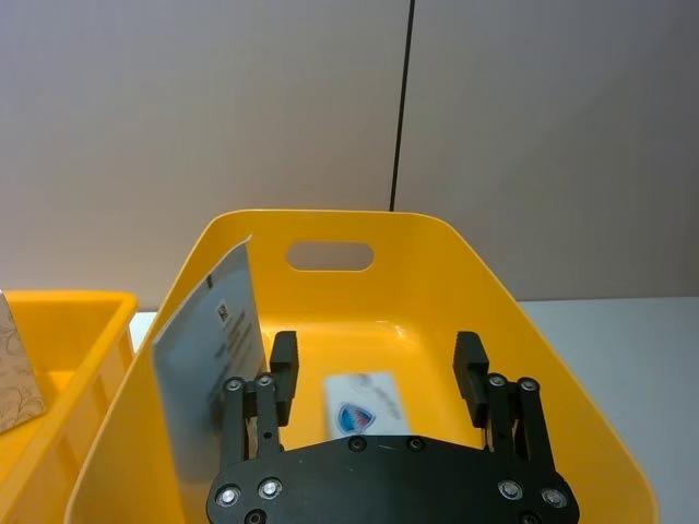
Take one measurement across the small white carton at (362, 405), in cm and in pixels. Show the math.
True size ≈ 5.4 cm
Opposite edges: (326, 407), (401, 403)
Size in the image = sqrt((401 - 326)^2 + (407 - 403)^2) = 75 px
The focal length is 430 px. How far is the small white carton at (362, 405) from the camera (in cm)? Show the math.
Depth = focal length * true size / size in the image = 430 * 5.4 / 75 = 31.0 cm
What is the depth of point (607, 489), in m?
0.166
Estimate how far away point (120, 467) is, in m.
0.164
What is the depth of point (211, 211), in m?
0.395
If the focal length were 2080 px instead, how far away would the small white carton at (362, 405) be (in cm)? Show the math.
Depth = focal length * true size / size in the image = 2080 * 5.4 / 75 = 149.8 cm
